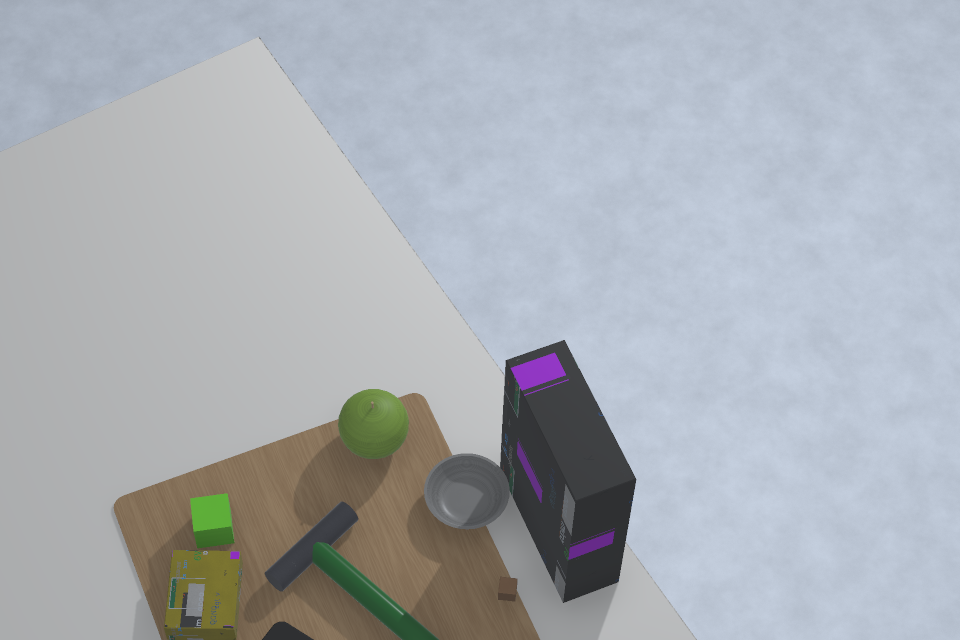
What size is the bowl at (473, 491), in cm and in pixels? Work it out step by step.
Real size ≈ 8.9 cm
Edge pixels: (424, 491), (509, 491)
Apparent size = 509 - 424 = 85 px
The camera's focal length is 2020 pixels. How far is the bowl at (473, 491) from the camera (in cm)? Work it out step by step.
Depth = focal length * real size / apparent size = 2020 * 8.9 / 85 = 211.5 cm
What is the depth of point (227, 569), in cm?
204.3
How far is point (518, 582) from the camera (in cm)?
207.6
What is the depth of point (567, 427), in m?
1.92
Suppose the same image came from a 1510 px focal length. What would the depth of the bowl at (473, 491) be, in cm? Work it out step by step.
Depth = focal length * real size / apparent size = 1510 * 8.9 / 85 = 158.1 cm
